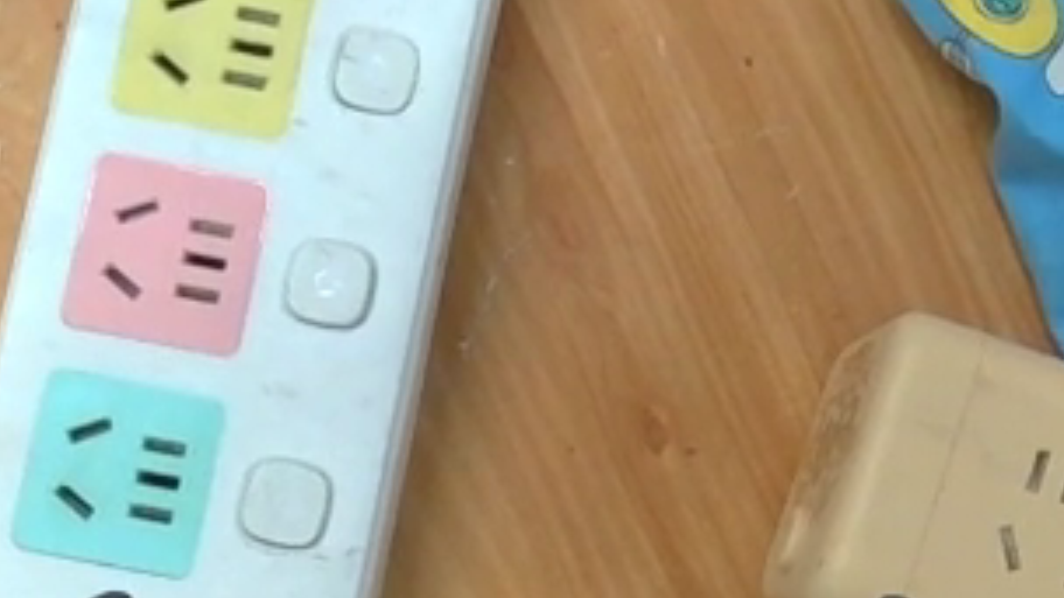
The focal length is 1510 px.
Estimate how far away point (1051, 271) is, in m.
0.308
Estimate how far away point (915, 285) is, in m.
0.318
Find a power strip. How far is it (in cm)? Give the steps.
Pixel: (197, 407)
Endpoints: (43, 147), (448, 229)
Apparent size = √((448 - 43)² + (229 - 147)²) = 413 px
Physical size ≈ 7.8 cm
Depth = focal length · physical size / apparent size = 1510 · 7.8 / 413 = 28.5 cm
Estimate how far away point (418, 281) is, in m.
0.283
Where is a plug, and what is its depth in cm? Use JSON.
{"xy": [992, 480], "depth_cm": 25.7}
